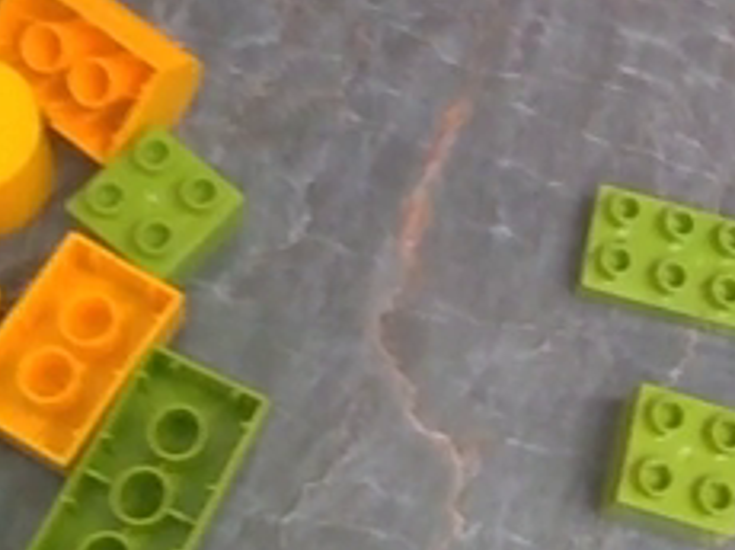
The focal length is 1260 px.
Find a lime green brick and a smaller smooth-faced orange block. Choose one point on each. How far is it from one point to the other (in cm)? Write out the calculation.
Lime green brick: pixel (116, 542), depth ≈ 28.5 cm
Smaller smooth-faced orange block: pixel (46, 382), depth ≈ 29.5 cm
Gap across the image ≈ 4.0 cm
Depth gap = 29.5 − 28.5 = 1.0 cm
Distance = √(gap across the image² + depth gap²) = √(4.0² + 1.0²) = 4.1 cm
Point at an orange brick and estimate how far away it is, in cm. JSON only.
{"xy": [110, 78], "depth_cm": 32.3}
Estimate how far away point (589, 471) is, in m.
0.329
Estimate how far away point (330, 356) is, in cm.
32.9
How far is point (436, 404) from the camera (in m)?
0.329
